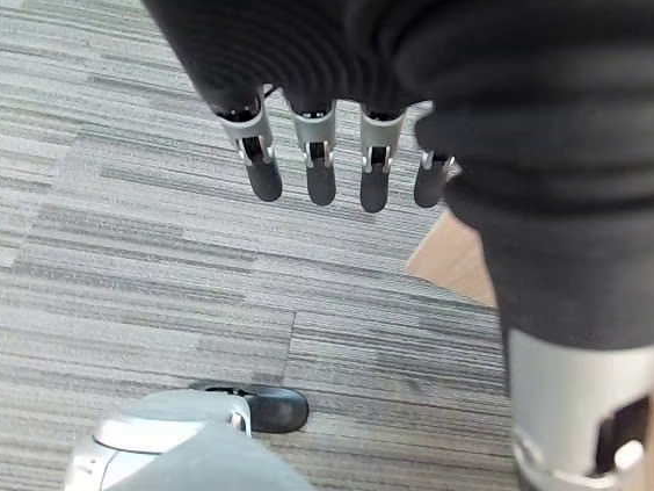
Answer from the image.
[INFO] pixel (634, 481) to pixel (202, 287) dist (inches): 28.5
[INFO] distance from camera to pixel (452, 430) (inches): 21.1
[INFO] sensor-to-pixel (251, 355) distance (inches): 21.4
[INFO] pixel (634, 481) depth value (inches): 19.8
